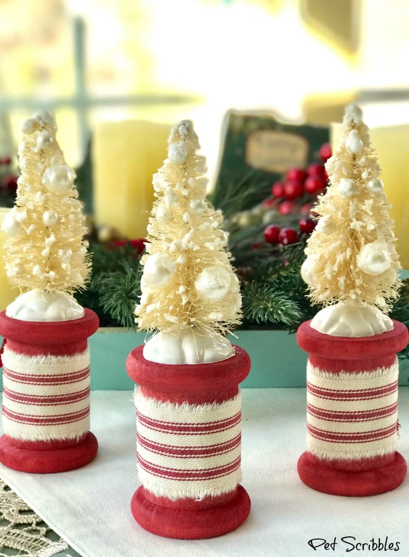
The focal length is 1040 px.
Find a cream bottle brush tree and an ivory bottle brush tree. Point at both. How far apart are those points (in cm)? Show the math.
Cream bottle brush tree: at (187, 264), depth ≈ 45.0 cm
Ivory bottle brush tree: at (187, 361), depth ≈ 44.4 cm
Offset across the image ≈ 4.1 cm
Depth offset = 45.0 - 44.4 = 0.6 cm
Total distance = √(offset across the image² + depth offset²) = √(4.1² + 0.6²) = 4.1 cm
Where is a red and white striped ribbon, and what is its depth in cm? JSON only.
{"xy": [188, 447], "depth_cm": 44.7}
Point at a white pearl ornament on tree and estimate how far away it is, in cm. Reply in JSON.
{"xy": [374, 258], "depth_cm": 46.7}
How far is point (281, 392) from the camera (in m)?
0.625
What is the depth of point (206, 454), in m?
0.448
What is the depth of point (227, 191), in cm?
68.9
